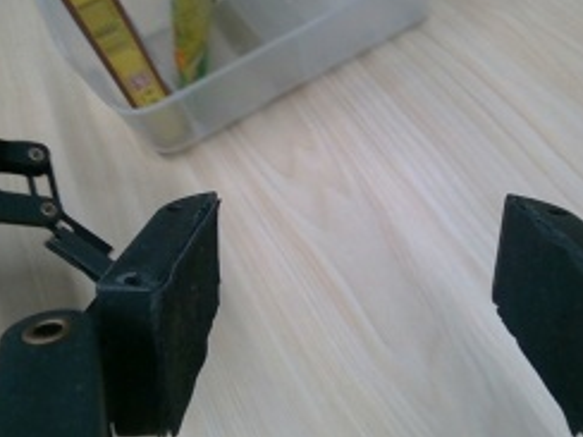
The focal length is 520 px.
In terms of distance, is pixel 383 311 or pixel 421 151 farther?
pixel 421 151

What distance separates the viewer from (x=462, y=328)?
0.788 ft

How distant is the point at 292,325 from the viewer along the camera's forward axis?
25.7 cm

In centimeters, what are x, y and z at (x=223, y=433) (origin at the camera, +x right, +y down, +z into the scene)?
(-3.0, 9.6, 23.8)

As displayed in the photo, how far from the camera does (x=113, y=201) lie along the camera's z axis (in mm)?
319

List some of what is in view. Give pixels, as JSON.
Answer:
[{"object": "container", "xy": [328, 13]}]

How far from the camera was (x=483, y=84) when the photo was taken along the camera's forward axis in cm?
31.2

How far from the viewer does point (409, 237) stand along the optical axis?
26.9cm

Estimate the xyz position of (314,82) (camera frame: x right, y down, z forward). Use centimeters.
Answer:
(1.5, -9.0, 33.8)

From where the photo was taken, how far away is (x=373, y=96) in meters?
0.323

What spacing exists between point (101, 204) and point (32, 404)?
0.918 feet

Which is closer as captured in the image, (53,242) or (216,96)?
(53,242)

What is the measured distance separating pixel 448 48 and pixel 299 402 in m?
0.238

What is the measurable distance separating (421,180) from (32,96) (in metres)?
0.290

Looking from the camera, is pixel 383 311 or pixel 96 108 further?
pixel 96 108

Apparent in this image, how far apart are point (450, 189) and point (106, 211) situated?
201 millimetres

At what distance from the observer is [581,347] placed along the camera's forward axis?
0.074m

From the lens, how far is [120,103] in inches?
11.34
